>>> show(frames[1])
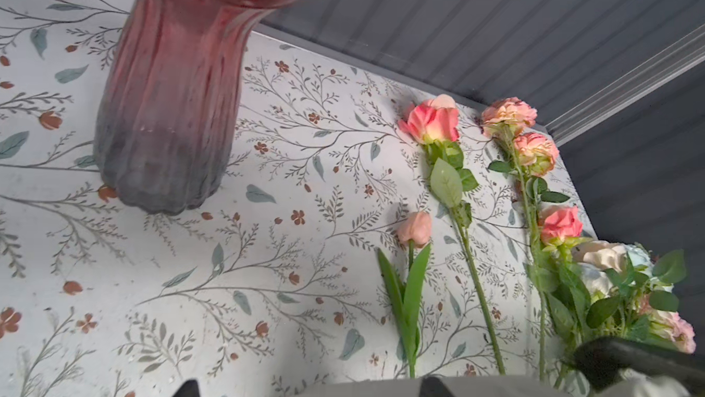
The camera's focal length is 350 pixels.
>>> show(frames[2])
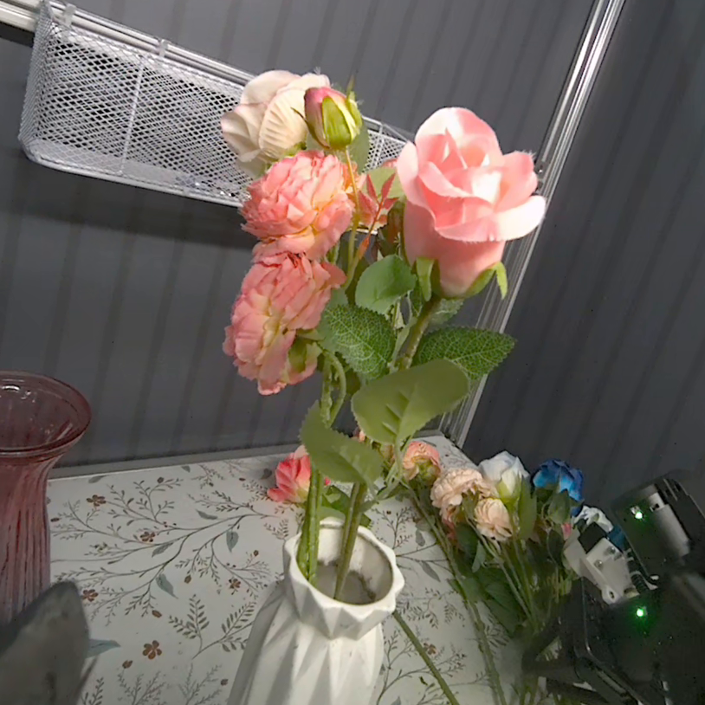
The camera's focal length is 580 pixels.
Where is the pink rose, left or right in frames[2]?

right

